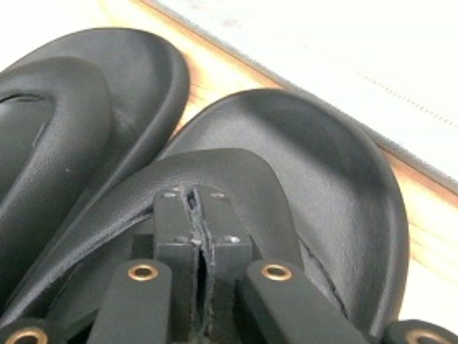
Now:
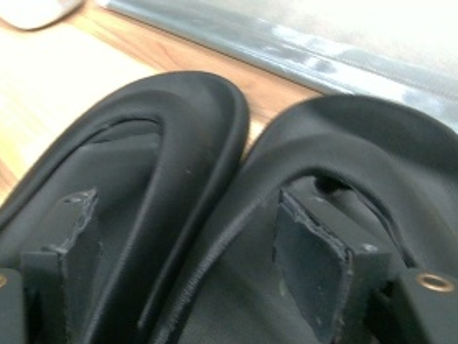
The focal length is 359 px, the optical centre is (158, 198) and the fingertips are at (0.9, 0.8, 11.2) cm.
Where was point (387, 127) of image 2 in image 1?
[321, 140]
